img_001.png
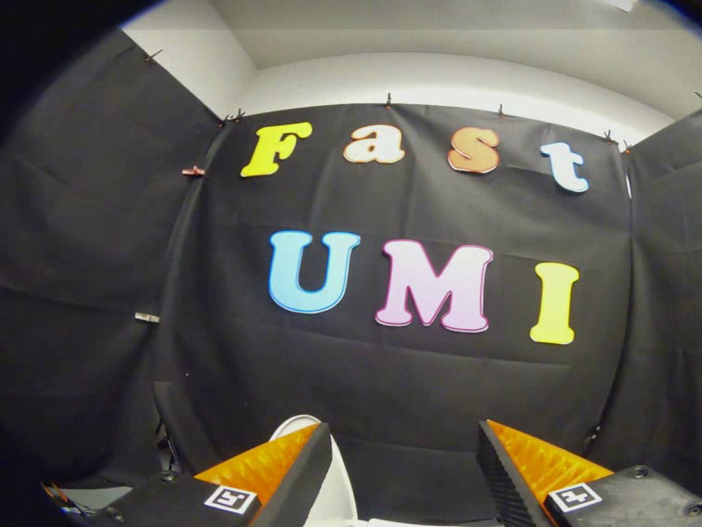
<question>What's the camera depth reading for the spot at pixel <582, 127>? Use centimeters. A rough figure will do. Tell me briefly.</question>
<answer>That's 94 cm.</answer>
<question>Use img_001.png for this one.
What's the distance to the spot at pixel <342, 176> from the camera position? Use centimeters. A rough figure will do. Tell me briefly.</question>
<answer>I'd say 106 cm.</answer>
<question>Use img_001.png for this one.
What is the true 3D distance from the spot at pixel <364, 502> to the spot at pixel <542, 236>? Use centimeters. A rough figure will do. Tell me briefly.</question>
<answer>They're about 135 cm apart.</answer>
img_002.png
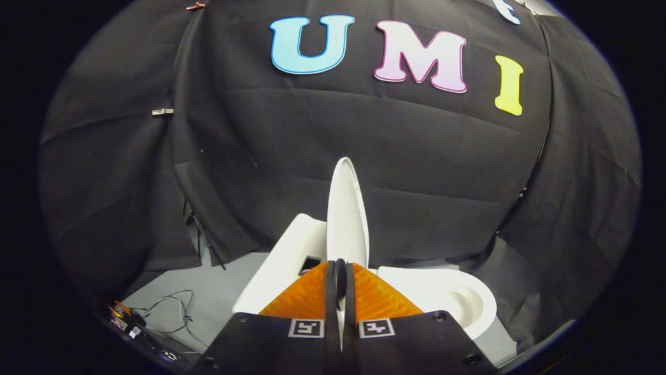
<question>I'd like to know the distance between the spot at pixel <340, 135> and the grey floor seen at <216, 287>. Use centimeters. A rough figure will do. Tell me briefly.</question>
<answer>Just about 142 cm.</answer>
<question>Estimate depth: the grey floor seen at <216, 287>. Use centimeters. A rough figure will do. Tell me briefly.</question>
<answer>The camera is 112 cm from the grey floor seen at <216, 287>.</answer>
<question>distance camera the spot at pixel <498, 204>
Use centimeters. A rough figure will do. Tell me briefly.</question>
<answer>84 cm or so.</answer>
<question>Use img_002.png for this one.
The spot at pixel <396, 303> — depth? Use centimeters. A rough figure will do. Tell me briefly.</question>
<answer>Maybe 9 cm.</answer>
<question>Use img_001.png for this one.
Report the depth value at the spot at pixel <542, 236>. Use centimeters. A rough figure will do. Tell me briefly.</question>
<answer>I'd say 86 cm.</answer>
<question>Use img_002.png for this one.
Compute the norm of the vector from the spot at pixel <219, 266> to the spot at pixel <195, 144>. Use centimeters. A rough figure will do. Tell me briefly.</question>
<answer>Straight line: 105 cm.</answer>
